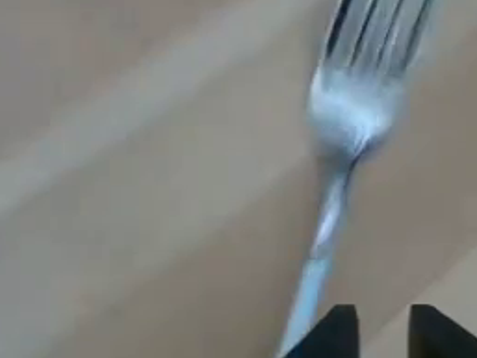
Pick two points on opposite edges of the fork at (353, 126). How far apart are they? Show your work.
True span ≈ 2.4 cm
Opposite edges: (307, 111), (384, 136)
Span in pixels = √((384 − 307)² + (136 − 111)²) = 81 px
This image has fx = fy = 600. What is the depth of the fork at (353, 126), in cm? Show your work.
Distance = focal length × true span ÷ span in pixels = 600 × 2.4 ÷ 81 = 17.8 cm
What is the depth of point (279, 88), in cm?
16.9
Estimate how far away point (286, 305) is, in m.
0.162
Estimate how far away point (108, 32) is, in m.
0.159
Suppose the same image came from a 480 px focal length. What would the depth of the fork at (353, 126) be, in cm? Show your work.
Distance = focal length × true span ÷ span in pixels = 480 × 2.4 ÷ 81 = 14.2 cm
